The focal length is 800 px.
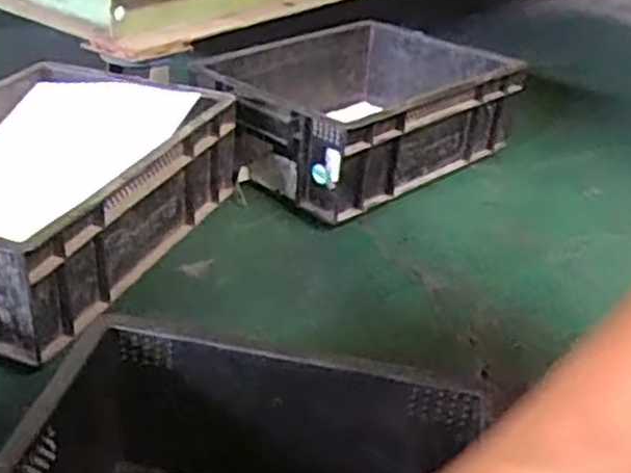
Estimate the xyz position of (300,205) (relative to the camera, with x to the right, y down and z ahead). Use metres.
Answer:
(-0.016, -0.033, 0.852)

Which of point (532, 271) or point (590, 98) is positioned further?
point (590, 98)

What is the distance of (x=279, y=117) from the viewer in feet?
2.704

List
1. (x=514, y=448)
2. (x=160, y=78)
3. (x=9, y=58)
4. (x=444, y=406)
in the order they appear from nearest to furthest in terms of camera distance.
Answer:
1. (x=514, y=448)
2. (x=444, y=406)
3. (x=160, y=78)
4. (x=9, y=58)

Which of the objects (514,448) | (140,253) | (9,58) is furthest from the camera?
(9,58)

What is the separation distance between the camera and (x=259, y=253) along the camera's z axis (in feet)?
2.553

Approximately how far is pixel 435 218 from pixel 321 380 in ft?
1.411

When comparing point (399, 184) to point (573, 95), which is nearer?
point (399, 184)

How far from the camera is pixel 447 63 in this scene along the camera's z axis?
1099 millimetres

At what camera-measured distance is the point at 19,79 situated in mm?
811

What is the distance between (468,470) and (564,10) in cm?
175.7

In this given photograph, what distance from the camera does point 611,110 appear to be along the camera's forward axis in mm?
1239

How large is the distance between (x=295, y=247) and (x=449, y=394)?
35.3 centimetres

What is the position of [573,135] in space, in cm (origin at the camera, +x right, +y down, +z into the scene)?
(34.7, -13.7, 113.0)

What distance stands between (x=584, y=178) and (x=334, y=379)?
640 mm

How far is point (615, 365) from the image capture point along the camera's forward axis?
0.299 metres

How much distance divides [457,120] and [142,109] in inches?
14.38

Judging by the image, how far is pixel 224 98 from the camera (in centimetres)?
79.2

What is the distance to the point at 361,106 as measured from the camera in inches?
45.43

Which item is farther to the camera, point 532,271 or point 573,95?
point 573,95

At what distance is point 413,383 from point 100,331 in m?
0.188

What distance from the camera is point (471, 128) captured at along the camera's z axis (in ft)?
3.184

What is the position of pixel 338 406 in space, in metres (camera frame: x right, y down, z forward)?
(0.013, 0.103, 0.490)
